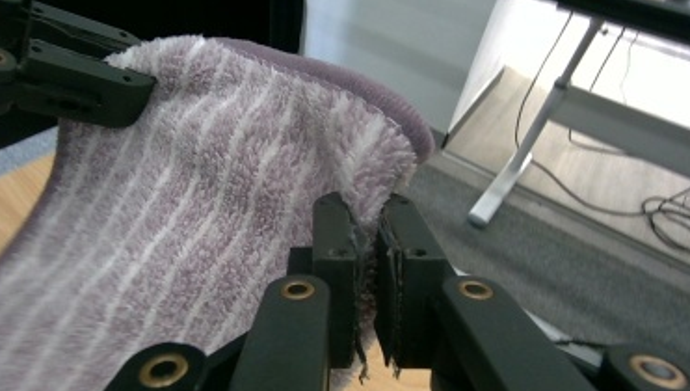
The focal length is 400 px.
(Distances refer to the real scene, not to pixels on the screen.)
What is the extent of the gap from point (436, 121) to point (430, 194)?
31.9cm

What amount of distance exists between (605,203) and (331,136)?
173.3 centimetres

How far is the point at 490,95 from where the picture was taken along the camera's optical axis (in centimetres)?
199.4

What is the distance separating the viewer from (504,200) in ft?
4.87

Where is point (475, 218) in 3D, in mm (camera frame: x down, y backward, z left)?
(78, -1359, -429)

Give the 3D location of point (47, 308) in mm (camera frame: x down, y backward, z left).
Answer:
(44, -151, 117)

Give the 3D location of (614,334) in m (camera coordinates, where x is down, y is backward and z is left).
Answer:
(0.390, -1.161, -0.757)

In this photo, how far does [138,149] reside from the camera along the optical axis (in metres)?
0.15

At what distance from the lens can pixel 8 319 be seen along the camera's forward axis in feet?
0.50

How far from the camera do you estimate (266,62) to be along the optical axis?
5.54 inches

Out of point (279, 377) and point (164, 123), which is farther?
point (164, 123)

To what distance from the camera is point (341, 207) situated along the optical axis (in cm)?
10.1

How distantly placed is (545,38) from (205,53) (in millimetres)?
2268

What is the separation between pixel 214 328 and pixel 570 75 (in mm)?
1412

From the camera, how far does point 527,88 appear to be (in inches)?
82.43

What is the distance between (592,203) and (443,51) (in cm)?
79.4

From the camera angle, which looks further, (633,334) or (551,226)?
(551,226)

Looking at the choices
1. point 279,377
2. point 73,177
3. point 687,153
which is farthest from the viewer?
point 687,153

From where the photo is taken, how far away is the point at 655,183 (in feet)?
5.54

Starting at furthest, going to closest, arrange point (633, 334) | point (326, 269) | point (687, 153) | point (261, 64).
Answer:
1. point (687, 153)
2. point (633, 334)
3. point (261, 64)
4. point (326, 269)

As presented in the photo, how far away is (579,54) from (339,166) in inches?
53.70

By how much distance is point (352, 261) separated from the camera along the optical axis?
7.9cm

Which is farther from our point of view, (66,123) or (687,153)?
(687,153)
